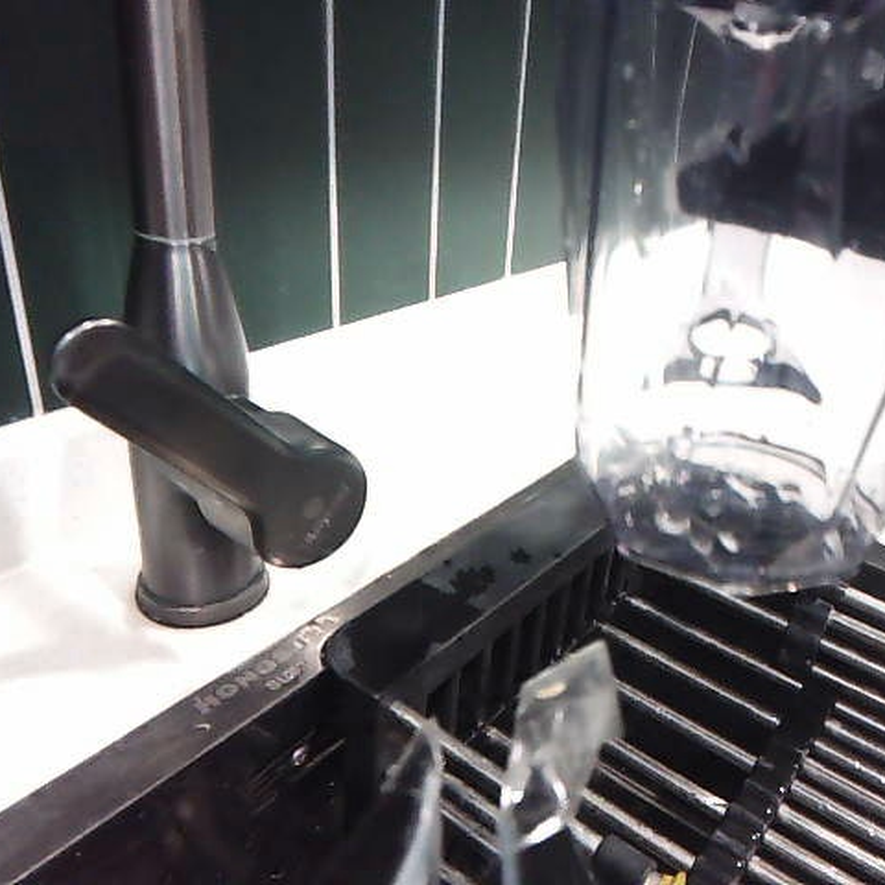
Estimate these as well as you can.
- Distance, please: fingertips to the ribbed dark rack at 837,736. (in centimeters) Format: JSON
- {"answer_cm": 34.3}
